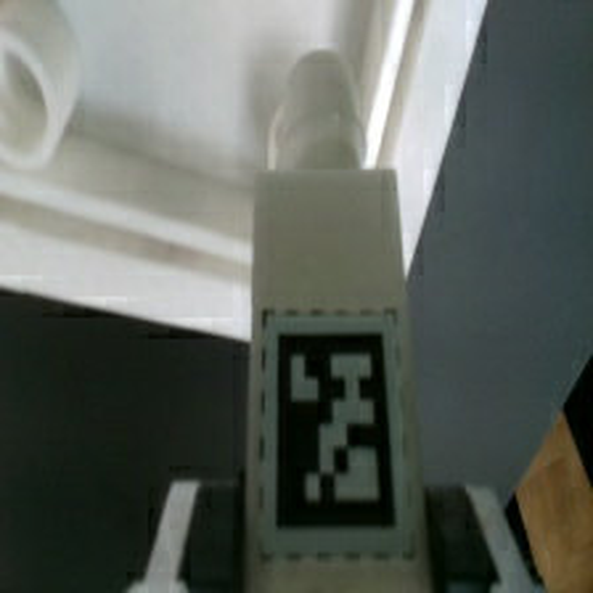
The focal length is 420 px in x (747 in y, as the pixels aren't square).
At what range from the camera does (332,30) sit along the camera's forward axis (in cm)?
17.7

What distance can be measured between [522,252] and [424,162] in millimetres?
94

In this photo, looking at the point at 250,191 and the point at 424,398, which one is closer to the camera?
the point at 250,191

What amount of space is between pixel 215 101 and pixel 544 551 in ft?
6.768

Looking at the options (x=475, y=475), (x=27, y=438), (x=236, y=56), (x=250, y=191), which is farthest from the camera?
(x=475, y=475)

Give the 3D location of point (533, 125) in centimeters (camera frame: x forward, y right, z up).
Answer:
(20.3, 11.2, 4.5)

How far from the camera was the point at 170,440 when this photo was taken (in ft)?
0.901

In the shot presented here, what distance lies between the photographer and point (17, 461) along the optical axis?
0.274 metres

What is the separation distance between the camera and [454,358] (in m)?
0.259

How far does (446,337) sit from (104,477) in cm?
23.0

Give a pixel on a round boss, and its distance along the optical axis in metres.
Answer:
(38, 107), 0.173 metres

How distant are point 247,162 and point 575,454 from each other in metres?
1.771

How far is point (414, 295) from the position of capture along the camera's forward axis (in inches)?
9.39

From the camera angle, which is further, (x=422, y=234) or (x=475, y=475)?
(x=475, y=475)

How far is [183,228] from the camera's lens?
18.7 cm

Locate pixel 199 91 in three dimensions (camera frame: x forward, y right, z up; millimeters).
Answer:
(184, -44, 50)

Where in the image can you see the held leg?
[334, 319]

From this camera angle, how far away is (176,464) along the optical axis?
11.18 inches

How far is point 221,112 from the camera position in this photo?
189 millimetres
